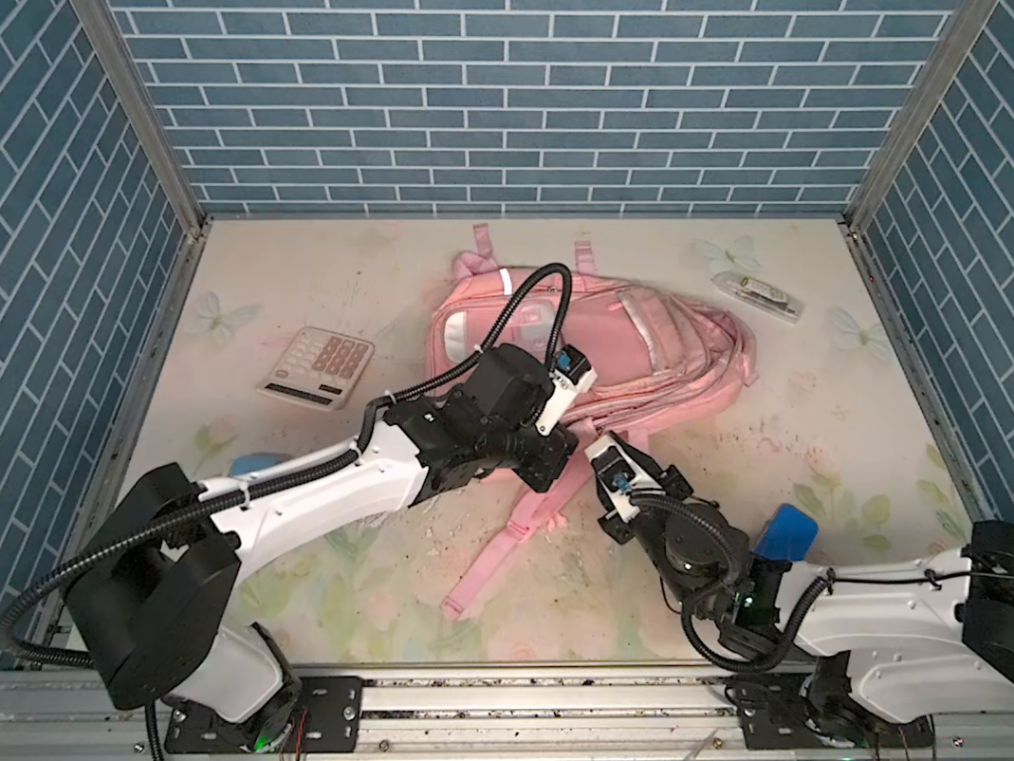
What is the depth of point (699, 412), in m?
0.852
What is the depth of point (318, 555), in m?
0.865
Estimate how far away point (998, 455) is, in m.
0.943
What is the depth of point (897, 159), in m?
1.161
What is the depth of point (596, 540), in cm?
87.8
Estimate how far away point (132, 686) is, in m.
0.430
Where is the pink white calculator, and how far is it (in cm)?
(318, 367), 101.1 cm
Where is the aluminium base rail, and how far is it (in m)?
(408, 724), 0.758 m
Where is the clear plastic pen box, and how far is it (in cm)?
(767, 297), 111.4 cm
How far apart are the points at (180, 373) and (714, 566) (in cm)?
78.8
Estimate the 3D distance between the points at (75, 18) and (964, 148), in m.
1.250
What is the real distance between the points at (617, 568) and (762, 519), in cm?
20.3
